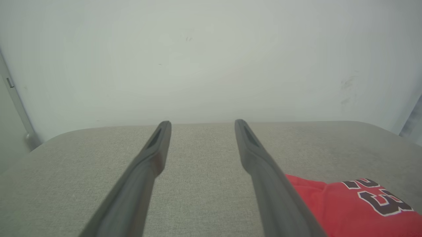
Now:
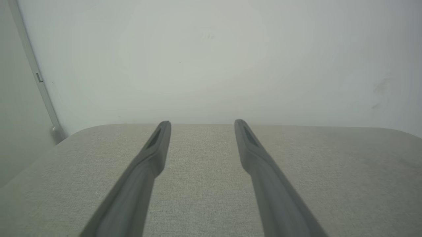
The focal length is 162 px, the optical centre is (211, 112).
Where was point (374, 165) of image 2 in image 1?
[339, 154]
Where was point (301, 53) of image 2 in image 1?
[275, 54]
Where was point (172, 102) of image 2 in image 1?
[152, 104]
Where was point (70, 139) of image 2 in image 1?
[45, 145]
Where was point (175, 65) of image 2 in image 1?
[154, 67]
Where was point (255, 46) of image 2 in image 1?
[231, 47]
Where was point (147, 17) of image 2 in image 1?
[123, 19]
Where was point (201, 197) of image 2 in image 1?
[178, 192]
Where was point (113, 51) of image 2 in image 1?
[88, 53]
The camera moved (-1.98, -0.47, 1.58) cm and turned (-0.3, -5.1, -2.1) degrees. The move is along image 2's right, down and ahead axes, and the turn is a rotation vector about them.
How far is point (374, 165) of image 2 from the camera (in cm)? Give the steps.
Match in image 1: (339, 154)
Lens distortion: too large to triangulate
Depth by eye ≈ 33.1 cm
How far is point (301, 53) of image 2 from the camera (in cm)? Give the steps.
Match in image 1: (275, 54)
Lens distortion: small
With the camera's turn undone = (275, 54) rotated by (0.3, 5.1, 2.1) degrees = (295, 53)
Parallax in x = 295 - 301 = -6 px, too small to triangulate
Depth by eye ≈ 59.3 cm
